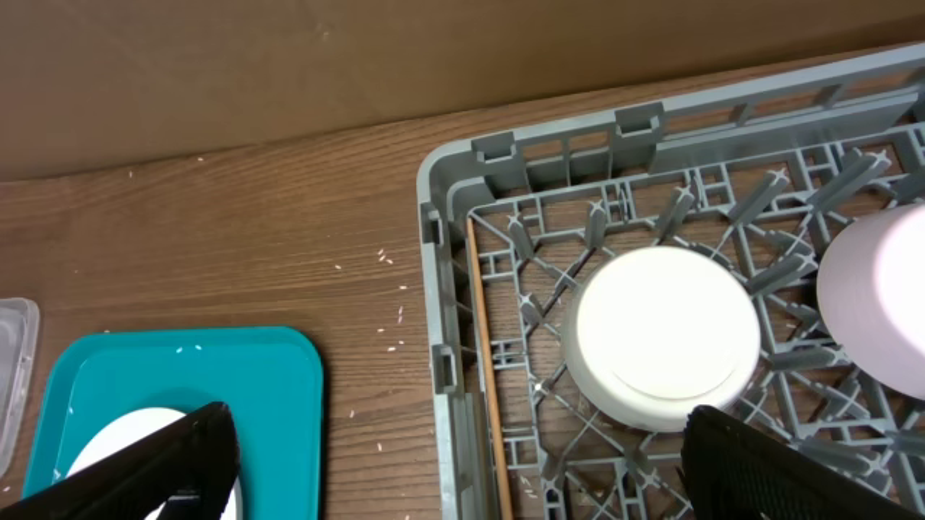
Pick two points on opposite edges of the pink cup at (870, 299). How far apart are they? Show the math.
Actual size: about 9.4 cm
Endpoints: (870, 215), (870, 376)
Size in pixels = 376 - 215 = 161 px
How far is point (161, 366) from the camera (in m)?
0.451
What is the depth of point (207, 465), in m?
0.085
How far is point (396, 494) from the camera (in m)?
0.367
